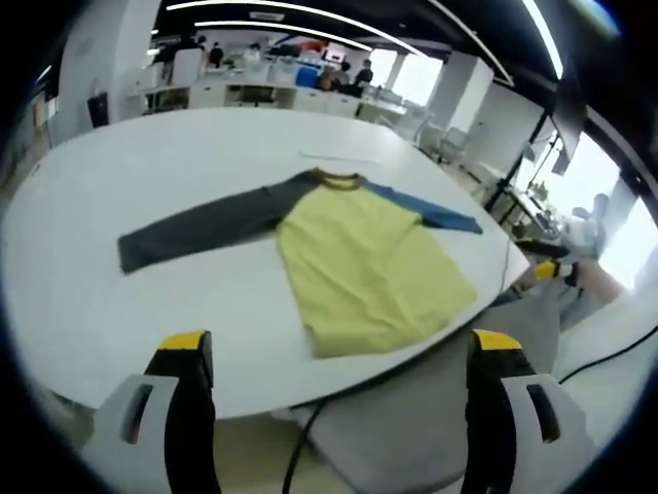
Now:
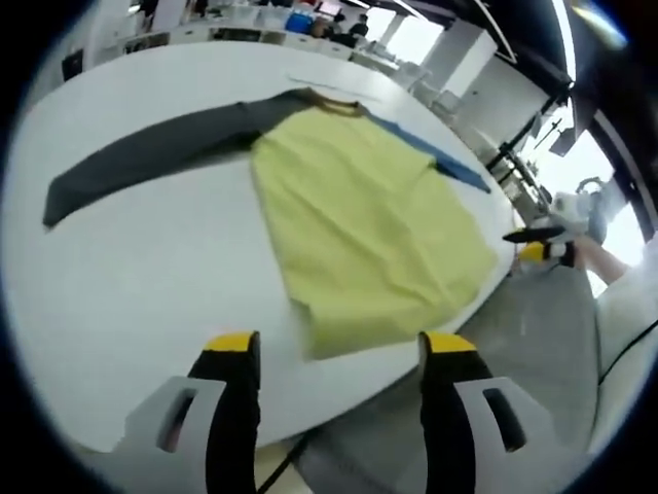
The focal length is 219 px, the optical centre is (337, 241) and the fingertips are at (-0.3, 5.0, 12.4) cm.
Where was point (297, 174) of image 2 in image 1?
[309, 247]
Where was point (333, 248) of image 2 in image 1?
[330, 295]
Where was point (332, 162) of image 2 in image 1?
[334, 234]
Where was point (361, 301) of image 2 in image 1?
[346, 326]
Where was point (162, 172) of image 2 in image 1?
[211, 247]
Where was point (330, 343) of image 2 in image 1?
[325, 349]
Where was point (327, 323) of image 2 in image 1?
[324, 337]
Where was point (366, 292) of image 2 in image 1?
[350, 321]
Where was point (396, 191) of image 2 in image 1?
[380, 253]
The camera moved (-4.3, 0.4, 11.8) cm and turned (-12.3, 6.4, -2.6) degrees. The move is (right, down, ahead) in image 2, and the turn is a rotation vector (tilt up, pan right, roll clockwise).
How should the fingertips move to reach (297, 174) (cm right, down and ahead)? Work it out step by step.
Match in image 1: (309, 247)
Lens distortion: too large to triangulate
Depth ≈ 22.2 cm
Right of the camera ≈ -4.3 cm
Down from the camera ≈ -7.1 cm
From the fingertips = (right, down, depth) - fingertips = (-4.3, -7.1, 22.2) - (-0.3, 5.0, 12.4) = (-4.0, -12.1, 9.8) cm
Between the fingers? no
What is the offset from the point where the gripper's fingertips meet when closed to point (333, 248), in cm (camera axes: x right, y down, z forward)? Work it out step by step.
Match in image 1: (330, 295)
Lens distortion: small
Corrected for the turn = (330, 295) rotated by (12.3, -6.4, 2.6) degrees = (304, 246)
Disparity in x = 304 - 333 = -29 px
Pixels from centre = 304 - 337 = -33 px
Depth = (focal length * move right - pixels from centre * move ahead) / disparity = (219 * (-4.3) - (-33) * 11.8) / (-29) = (-941.7 - (-389.4)) / (-29) = -552.3 / (-29) = 19.0 cm
Right of the camera = (x - centre x) * depth / focal length = (333 - 337) * 19.0 / 219 = -0.3 cm
Down from the camera = (y - centre y) * depth / focal length = (248 - 241) * 19.0 / 219 = 0.6 cm
From the fingertips = (right, down, depth) - fingertips = (-0.3, 0.6, 19.0) - (-0.3, 5.0, 12.4) = (0.0, -4.4, 6.6) cm
Between the fingers? no
